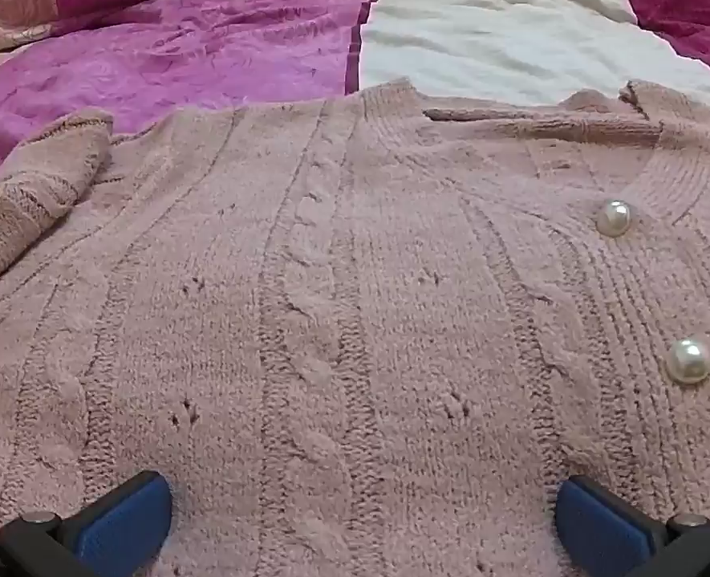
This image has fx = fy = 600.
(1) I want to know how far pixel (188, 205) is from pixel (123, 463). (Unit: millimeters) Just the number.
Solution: 123
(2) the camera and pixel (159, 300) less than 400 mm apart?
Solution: yes
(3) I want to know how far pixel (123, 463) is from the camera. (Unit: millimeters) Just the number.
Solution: 141
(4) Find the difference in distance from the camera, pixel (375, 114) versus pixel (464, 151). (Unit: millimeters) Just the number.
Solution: 45
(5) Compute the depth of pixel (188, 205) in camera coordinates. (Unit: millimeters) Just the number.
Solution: 235
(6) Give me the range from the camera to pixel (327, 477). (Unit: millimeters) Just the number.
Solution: 137
